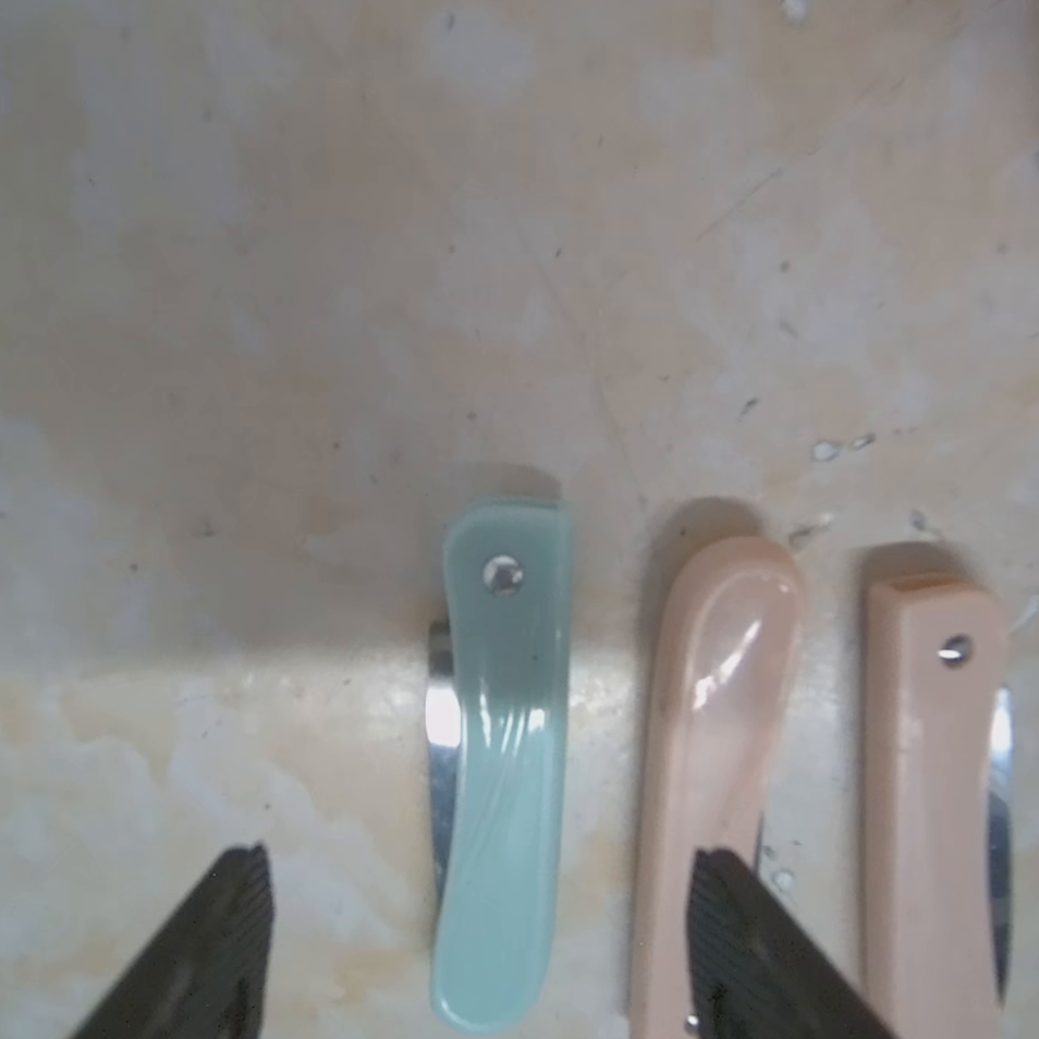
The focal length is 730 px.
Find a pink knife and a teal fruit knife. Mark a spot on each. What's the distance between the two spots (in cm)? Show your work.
Pink knife: at (708, 724), depth: about 12.3 cm
Teal fruit knife: at (502, 784), depth: about 13.1 cm
Offset across the image: about 3.6 cm
Depth offset = 13.1 - 12.3 = 0.8 cm
Total distance = sqrt(offset across the image^2 + depth offset^2) = sqrt(3.6^2 + 0.8^2) = 3.7 cm
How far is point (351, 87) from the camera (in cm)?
10.8
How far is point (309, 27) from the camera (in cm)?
10.6
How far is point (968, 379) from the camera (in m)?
0.116
